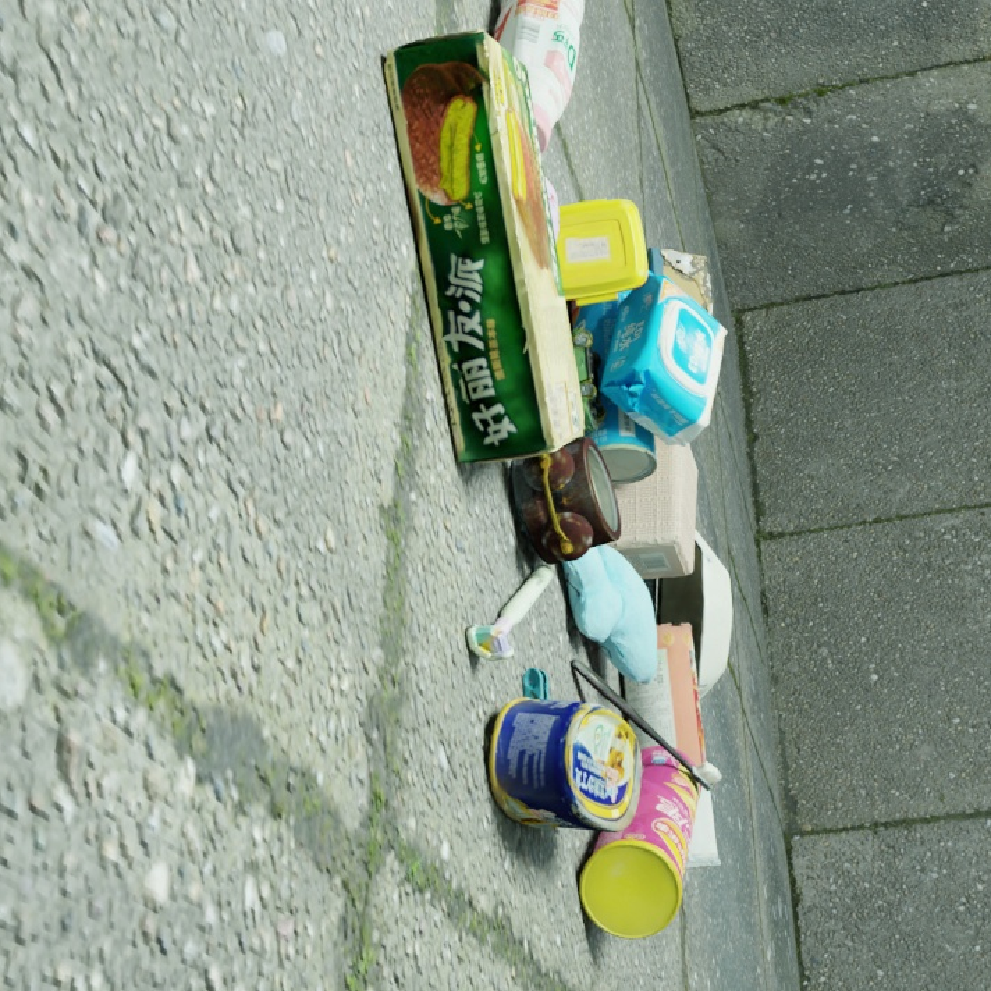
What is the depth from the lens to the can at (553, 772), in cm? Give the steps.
Opposite edges: (486, 764), (640, 764)
Real size across the view ≈ 9.3 cm
Size in pixels = 640 - 486 = 154 px
Focal length ≈ 1280 px
Distance = focal length * real size / size in pixels = 1280 * 9.3 / 154 = 77.3 cm
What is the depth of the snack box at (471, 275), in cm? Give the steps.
Opposite edges: (444, 35), (523, 458)
Real size across the view ≈ 26.0 cm
Size in pixels = sqrt((523 - 444)^2 + (458 - 35)^2) = 430 px
Distance = focal length * real size / size in pixels = 1280 * 26.0 / 430 = 77.4 cm
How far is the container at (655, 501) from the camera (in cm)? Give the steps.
Opposite edges: (659, 439), (655, 578)
Real size across the view ≈ 12.7 cm
Size in pixels = sqrt((659 - 655)^2 + (578 - 439)^2) = 139 px
Distance = focal length * real size / size in pixels = 1280 * 12.7 / 139 = 116.9 cm
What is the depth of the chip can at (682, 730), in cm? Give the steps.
Opposite edges: (657, 626), (692, 866)
Real size across the view ≈ 21.7 cm
Size in pixels = sqrt((692 - 657)^2 + (866 - 626)^2) = 243 px
Distance = focal length * real size / size in pixels = 1280 * 21.7 / 243 = 114.3 cm
